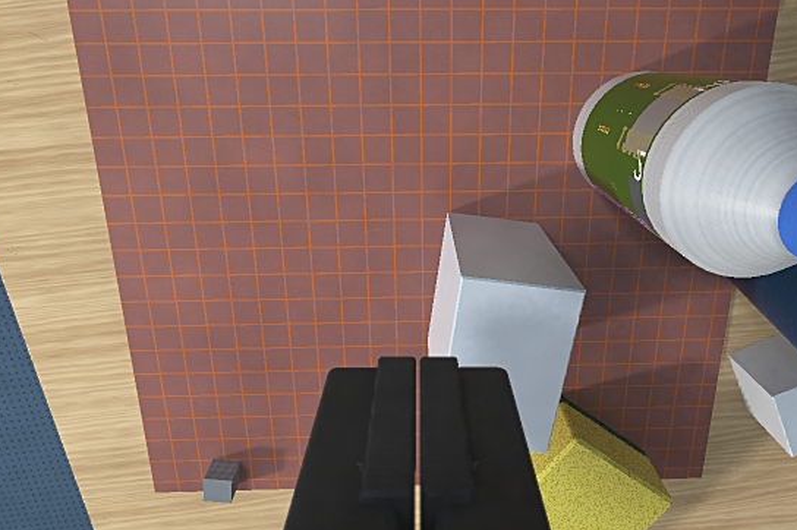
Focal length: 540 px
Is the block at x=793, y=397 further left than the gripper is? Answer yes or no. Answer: no
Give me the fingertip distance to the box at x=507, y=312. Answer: Close to 12 centimeters.
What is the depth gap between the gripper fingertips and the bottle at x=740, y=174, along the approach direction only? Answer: Close to 7 centimeters.
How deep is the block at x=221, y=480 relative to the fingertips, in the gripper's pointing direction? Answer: 18 centimeters.
